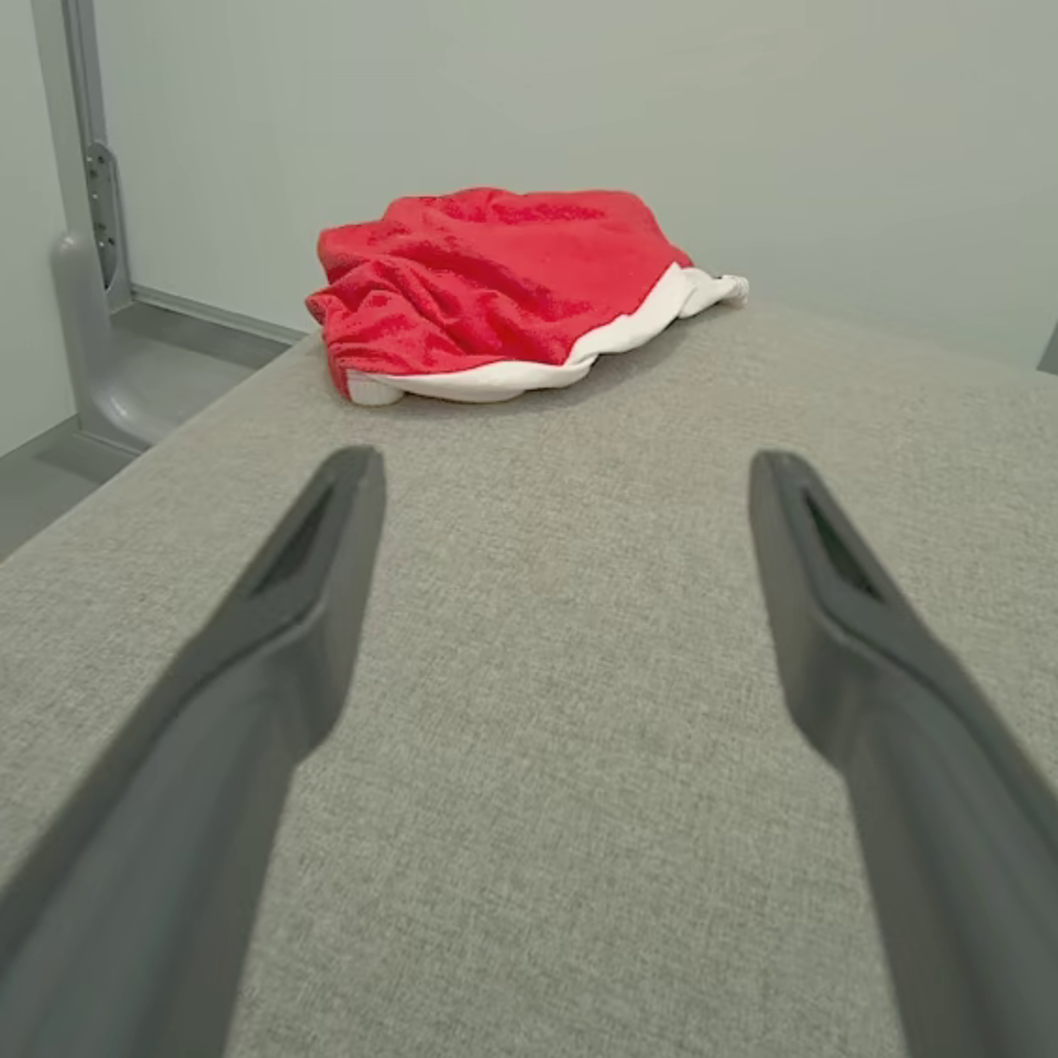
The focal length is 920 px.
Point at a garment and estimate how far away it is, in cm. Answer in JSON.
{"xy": [500, 285], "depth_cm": 41.9}
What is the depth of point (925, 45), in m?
0.688
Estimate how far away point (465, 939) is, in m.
0.201
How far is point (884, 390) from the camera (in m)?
0.417
